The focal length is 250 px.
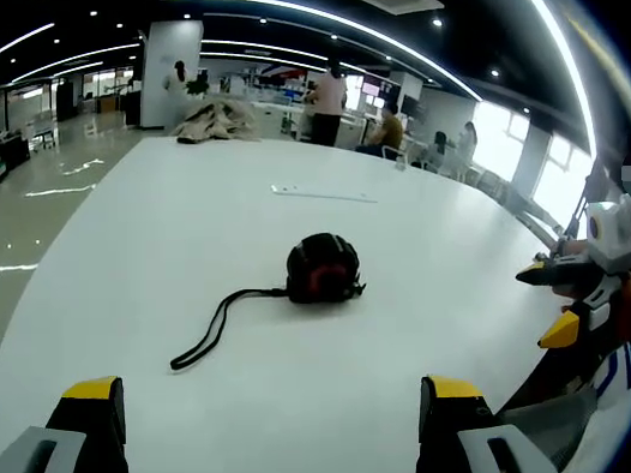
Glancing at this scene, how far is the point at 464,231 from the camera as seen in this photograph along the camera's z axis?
0.74 meters

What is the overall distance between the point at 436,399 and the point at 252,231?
1.287 feet

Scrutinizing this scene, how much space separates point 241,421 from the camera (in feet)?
0.57

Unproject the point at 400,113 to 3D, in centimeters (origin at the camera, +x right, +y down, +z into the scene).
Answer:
(143.2, -202.6, 369.0)

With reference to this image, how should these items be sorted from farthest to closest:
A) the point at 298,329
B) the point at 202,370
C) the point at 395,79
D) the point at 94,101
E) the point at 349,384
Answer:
the point at 395,79
the point at 94,101
the point at 298,329
the point at 349,384
the point at 202,370

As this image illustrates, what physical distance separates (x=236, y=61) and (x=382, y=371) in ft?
22.80

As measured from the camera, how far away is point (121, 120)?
12.771 ft

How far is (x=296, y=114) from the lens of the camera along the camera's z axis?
324.9cm

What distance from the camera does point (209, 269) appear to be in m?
0.33

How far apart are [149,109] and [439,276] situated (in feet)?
19.19

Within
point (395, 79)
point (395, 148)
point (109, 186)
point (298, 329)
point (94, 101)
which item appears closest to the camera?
point (298, 329)

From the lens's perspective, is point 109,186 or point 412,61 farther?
point 412,61

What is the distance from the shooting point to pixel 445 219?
2.540 ft

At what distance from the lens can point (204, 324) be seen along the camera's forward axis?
0.25m

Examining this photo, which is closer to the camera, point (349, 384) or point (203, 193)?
point (349, 384)

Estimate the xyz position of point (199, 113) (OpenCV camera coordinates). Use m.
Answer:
(-0.538, -0.612, 1.041)

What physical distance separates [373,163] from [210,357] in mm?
1099

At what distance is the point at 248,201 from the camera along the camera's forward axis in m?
0.52

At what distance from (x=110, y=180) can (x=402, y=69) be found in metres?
7.08

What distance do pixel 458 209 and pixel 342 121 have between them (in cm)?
275.9

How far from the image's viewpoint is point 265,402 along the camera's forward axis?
19.7 cm

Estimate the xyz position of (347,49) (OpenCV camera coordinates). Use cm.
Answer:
(97.0, -477.8, 521.0)
